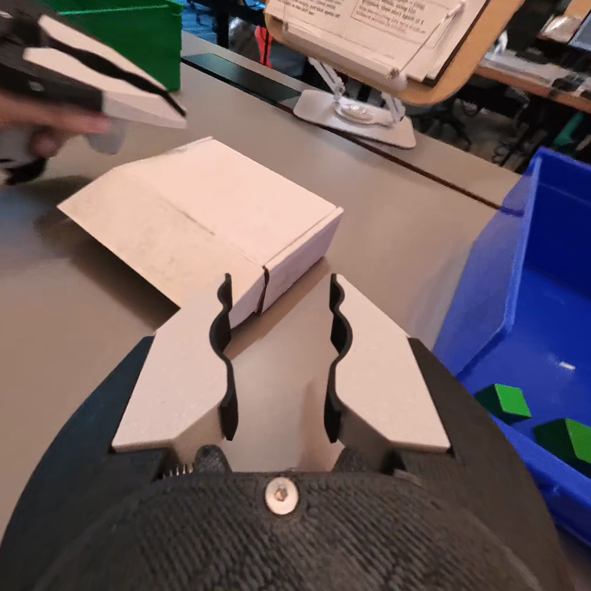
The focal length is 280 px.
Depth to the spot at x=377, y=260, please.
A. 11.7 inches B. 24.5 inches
A
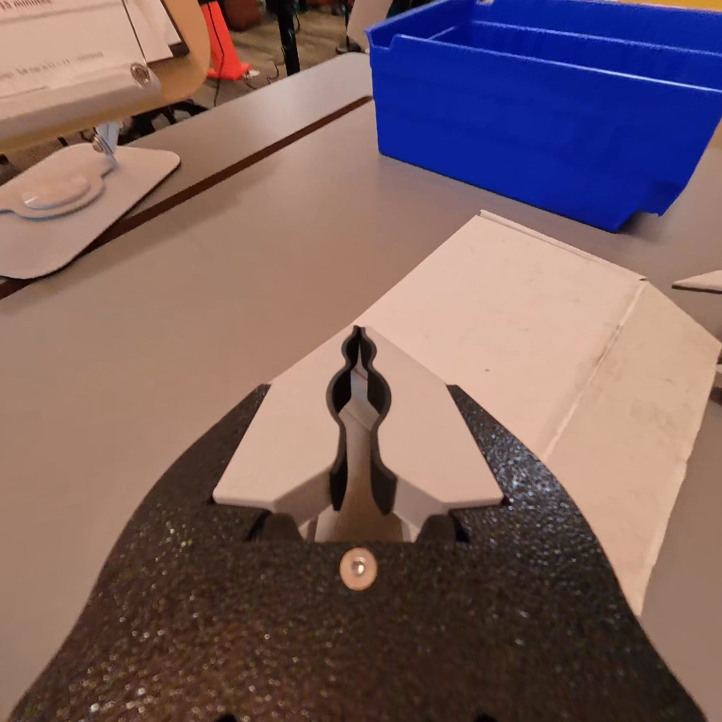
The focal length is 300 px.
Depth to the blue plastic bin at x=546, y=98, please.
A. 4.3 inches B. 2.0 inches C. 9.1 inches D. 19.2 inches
C
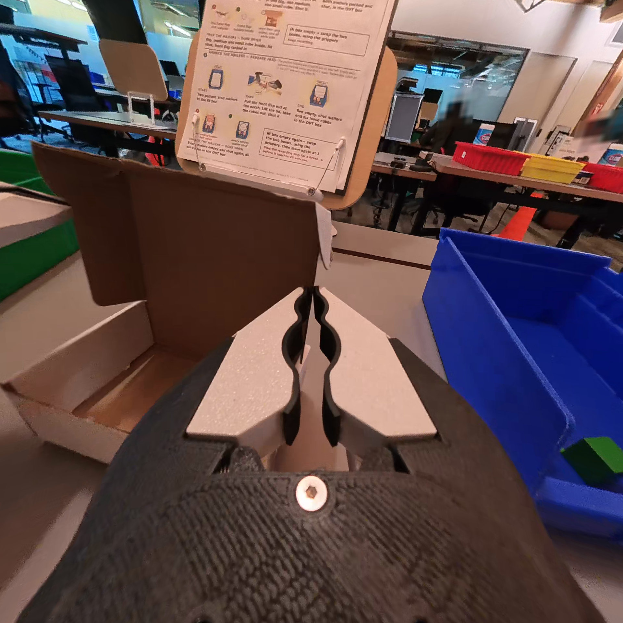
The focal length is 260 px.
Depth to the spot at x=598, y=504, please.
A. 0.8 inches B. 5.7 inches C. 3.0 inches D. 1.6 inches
B
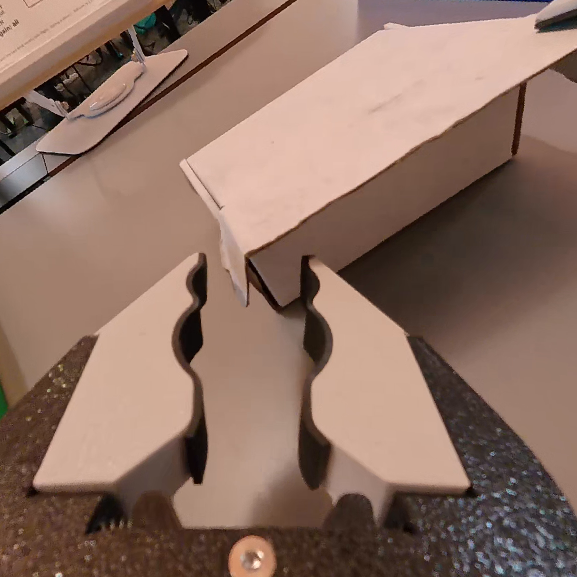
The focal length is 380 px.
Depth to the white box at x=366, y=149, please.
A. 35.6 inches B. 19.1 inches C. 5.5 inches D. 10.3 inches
C
